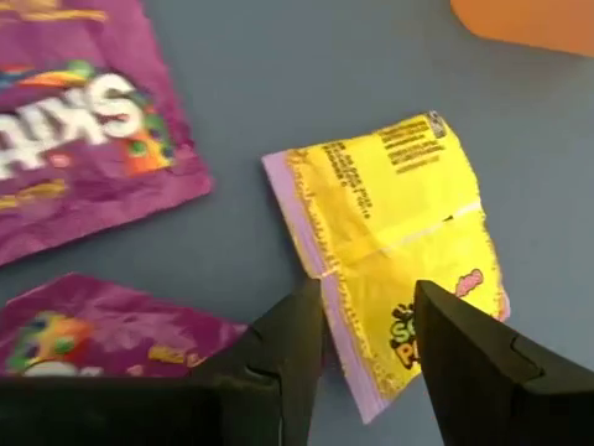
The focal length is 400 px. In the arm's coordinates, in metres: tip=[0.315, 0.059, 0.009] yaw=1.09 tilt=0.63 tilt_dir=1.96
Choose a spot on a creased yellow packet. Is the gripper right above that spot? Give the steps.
Creased yellow packet: pixel (394, 248)
Where the gripper would land: (356, 291)
Offset right in the image ≈ 0.012 m
Offset up in the image ≈ 0.012 m
Image right, in the arm's axes = (cos(yaw), sin(yaw)) = (cos(1.09), sin(1.09)) = (0.462, 0.887)
Image up, in the arm's axes = (-sin(yaw), cos(yaw)) = (-0.887, 0.462)
Move = offset right · image right + offset up · image up = 0.012 · (0.462, 0.887) + 0.012 · (-0.887, 0.462) = (-0.005, 0.016) m
Target = tip + move = (0.315, 0.059) + (-0.005, 0.016) = (0.310, 0.075) m
Distance to move = √((-0.005)² + 0.016²) = 0.017 m
Lined up (within 0.02 m)? 0.017 < 0.02, so yes
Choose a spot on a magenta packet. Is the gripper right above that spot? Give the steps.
Magenta packet: pixel (41, 136)
Where the gripper would land: (356, 291)
Offset right in the image ≈ -0.079 m
Offset up in the image ≈ 0.035 m
Image right, in the arm's axes = (cos(yaw), sin(yaw)) = (cos(1.09), sin(1.09)) = (0.462, 0.887)
Image up, in the arm's axes = (-sin(yaw), cos(yaw)) = (-0.887, 0.462)
Move = offset right · image right + offset up · image up = -0.079 · (0.462, 0.887) + 0.035 · (-0.887, 0.462) = (-0.068, -0.054) m
Target = tip + move = (0.315, 0.059) + (-0.068, -0.054) = (0.247, 0.005) m
Distance to move = √((-0.068)² + (-0.054)²) = 0.087 m
Lined up (within 0.02 m)? 0.087 ≥ 0.02, so no
